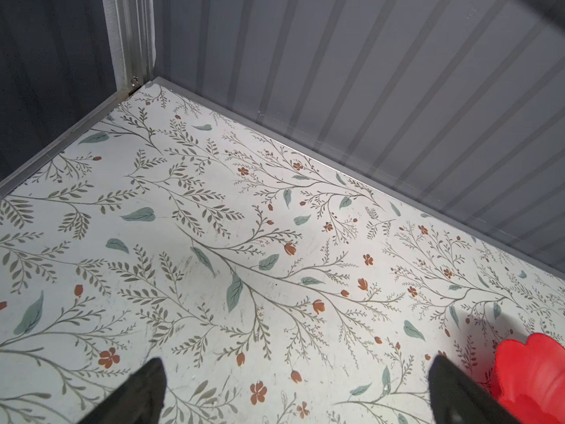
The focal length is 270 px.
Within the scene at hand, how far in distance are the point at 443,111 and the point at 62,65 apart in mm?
519

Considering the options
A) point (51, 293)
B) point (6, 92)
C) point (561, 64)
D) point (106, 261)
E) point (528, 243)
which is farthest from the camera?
point (528, 243)

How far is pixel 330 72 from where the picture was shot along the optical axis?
0.402m

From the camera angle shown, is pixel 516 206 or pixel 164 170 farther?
pixel 516 206

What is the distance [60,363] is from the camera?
0.214 meters

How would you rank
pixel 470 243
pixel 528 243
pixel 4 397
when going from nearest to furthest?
pixel 4 397 → pixel 470 243 → pixel 528 243

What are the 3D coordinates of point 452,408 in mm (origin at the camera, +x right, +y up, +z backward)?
(52, -56, -77)

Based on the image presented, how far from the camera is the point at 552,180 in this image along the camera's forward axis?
421mm

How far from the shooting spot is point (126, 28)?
41.2 centimetres

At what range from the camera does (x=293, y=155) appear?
1.451 feet

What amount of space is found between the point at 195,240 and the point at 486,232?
566mm

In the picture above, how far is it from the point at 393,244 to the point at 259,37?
35.1cm

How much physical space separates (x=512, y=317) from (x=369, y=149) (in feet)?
1.115

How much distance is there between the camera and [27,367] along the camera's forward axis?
207 millimetres

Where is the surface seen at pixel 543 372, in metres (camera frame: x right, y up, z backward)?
(0.337, -0.194, -0.320)

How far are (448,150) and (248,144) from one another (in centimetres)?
33.2

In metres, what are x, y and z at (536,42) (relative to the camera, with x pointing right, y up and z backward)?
(0.313, 0.195, -0.315)

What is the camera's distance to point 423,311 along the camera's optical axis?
0.350 meters

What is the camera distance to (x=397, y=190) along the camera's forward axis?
0.517 metres

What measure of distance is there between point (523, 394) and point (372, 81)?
17.46 inches

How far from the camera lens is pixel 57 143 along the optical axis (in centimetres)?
35.5

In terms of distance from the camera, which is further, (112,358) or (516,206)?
(516,206)

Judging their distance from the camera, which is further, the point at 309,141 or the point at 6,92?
the point at 309,141
